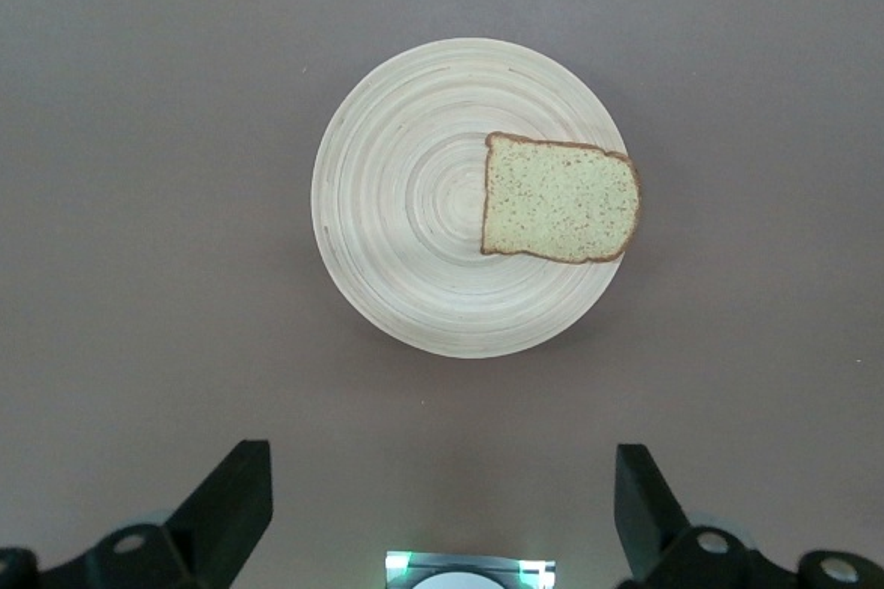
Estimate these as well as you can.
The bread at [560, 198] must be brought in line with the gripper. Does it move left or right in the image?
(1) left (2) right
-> 1
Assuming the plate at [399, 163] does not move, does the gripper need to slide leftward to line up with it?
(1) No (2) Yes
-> 2
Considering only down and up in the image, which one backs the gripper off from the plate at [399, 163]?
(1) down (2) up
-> 1
